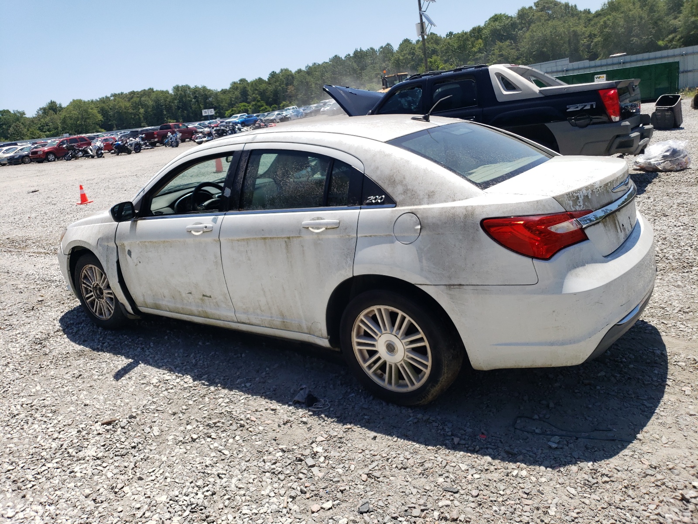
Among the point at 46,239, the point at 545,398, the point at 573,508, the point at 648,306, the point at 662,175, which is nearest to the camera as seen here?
the point at 573,508

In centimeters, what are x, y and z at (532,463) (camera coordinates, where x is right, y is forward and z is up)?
(92, 278, -101)

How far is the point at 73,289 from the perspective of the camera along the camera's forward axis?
5496 mm

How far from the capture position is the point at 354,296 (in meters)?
3.46

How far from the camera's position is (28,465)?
3350 mm

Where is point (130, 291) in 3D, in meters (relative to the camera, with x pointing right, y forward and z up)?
(-1.90, 4.83, -0.25)

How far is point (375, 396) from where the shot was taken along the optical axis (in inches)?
139

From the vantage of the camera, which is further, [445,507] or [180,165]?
[180,165]

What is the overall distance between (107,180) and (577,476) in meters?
22.3

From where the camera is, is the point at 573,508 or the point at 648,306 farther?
the point at 648,306

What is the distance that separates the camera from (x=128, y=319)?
521 centimetres

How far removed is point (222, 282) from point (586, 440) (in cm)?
258

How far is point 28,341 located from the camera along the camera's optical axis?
5348 millimetres

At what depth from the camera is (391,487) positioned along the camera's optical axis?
277 cm

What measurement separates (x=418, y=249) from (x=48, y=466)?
2.54 metres

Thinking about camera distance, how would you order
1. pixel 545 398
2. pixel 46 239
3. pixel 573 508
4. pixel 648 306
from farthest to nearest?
pixel 46 239 > pixel 648 306 > pixel 545 398 > pixel 573 508

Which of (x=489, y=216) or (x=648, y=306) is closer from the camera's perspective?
(x=489, y=216)

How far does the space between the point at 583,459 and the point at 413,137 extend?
2102 mm

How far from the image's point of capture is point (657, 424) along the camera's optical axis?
2920mm

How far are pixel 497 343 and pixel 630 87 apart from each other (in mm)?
6983

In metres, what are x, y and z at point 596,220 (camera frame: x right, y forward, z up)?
(1.31, 2.95, 0.22)

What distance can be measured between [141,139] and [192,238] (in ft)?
152

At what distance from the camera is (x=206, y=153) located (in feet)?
14.1
